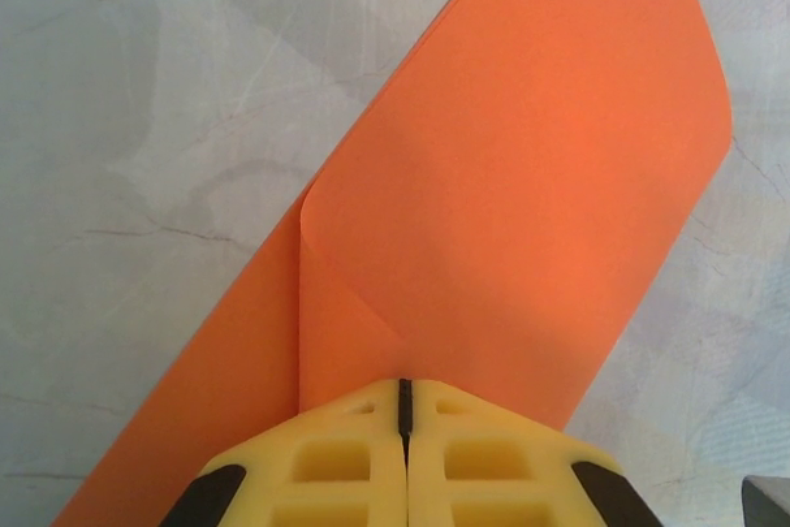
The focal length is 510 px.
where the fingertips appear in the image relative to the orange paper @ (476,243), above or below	below
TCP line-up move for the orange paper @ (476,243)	right: 1.4 cm, up: 2.5 cm
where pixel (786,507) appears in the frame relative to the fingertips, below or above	below
